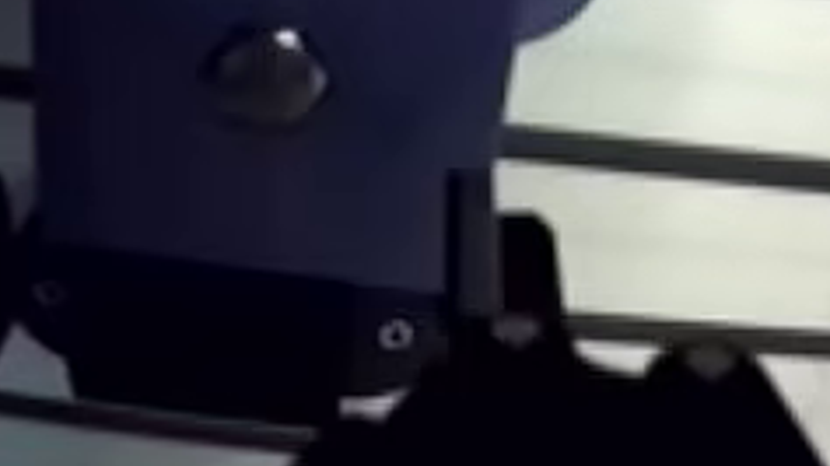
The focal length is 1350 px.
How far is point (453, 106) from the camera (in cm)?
20.5
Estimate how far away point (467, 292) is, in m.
0.141
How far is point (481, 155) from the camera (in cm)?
20.9
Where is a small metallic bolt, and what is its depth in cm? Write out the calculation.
Pixel: (267, 75)
Opposite edges: (208, 77), (327, 77)
Span in pixels = 327 - 208 = 119 px
Real span ≈ 1.8 cm
Depth = focal length · real span / span in pixels = 1350 · 1.8 / 119 = 20.4 cm
